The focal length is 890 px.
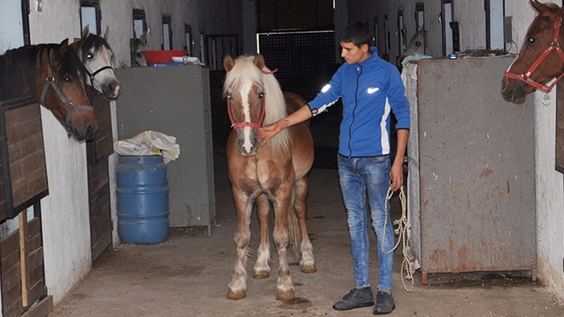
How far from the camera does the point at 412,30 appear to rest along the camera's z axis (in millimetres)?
12748

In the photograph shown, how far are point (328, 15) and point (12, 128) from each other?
83.0 feet

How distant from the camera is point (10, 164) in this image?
16.1 feet

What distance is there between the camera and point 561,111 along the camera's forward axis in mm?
5371

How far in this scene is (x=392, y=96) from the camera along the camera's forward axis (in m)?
5.38

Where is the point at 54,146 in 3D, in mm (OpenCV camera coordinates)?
(-1514, -78, 5959)

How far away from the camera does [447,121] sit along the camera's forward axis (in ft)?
19.9

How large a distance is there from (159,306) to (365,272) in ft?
4.52

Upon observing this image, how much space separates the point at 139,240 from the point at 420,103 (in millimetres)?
3050

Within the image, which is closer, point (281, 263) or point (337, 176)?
point (281, 263)

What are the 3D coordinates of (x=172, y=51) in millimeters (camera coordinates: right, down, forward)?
(-1047, -1026, 8565)

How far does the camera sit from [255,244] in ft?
25.6

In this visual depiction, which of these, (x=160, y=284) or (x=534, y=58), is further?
(x=160, y=284)

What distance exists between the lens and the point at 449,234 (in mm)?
6199

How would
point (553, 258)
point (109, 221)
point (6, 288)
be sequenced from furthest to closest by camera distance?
point (109, 221)
point (553, 258)
point (6, 288)

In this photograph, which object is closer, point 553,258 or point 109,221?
point 553,258

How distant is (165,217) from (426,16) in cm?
488

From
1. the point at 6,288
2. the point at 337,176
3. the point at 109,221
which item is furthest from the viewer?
the point at 337,176

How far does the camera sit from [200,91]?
804cm

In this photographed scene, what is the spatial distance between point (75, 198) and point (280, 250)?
61.5 inches

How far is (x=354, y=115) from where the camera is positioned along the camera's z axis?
17.8 feet

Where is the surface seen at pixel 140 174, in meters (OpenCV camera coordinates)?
(-1.22, 0.14, 7.71)

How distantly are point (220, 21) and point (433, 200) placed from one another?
48.6ft
